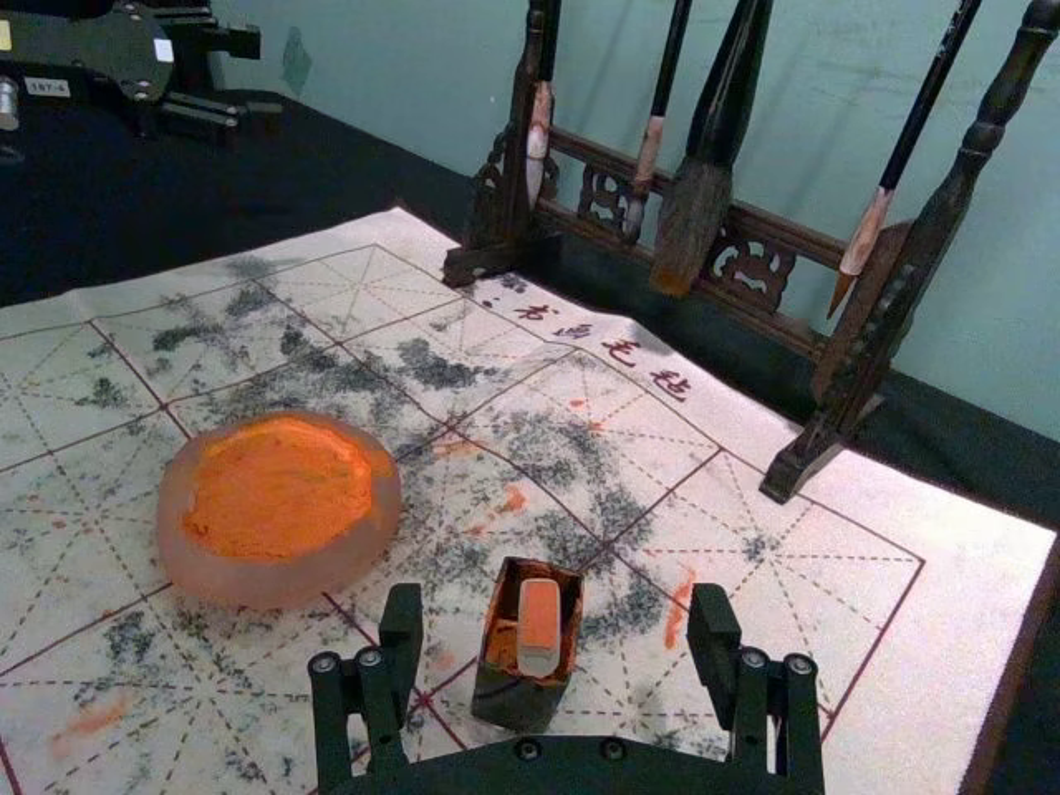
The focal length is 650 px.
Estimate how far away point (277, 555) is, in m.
0.238
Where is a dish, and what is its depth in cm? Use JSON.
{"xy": [282, 496], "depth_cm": 26.1}
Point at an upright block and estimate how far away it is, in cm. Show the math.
Location: (537, 625)
Endpoints: (539, 578), (539, 678)
Span in the image = 678 - 578 = 100 px
Actual span ~ 2.6 cm
Depth = focal length * actual span / span in the image = 650 * 2.6 / 100 = 16.9 cm
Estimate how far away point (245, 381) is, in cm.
33.9
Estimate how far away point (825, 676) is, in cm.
23.5
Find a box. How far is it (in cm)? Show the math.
Location: (519, 703)
Endpoints: (482, 638), (575, 654)
Span in the image = sqrt((575 - 482)**2 + (654 - 638)**2) = 94 px
Actual span ~ 2.7 cm
Depth = focal length * actual span / span in the image = 650 * 2.7 / 94 = 18.7 cm
